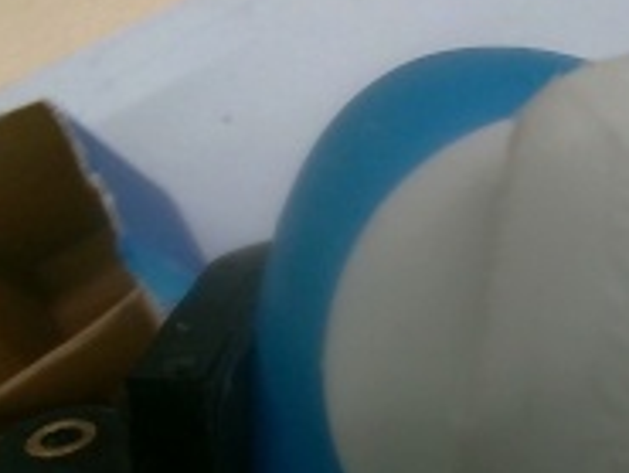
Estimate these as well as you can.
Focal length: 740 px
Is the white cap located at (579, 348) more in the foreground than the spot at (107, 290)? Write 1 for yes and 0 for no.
1
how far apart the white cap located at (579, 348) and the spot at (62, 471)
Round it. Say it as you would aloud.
Four centimetres
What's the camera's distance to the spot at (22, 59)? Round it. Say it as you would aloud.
Fifty-three centimetres
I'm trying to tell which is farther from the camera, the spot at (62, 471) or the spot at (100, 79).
The spot at (100, 79)
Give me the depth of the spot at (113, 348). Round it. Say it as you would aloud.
Thirty-four centimetres
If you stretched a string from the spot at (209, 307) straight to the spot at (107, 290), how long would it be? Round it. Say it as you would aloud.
Forty-one centimetres
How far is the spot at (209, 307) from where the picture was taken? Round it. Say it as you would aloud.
Nine centimetres
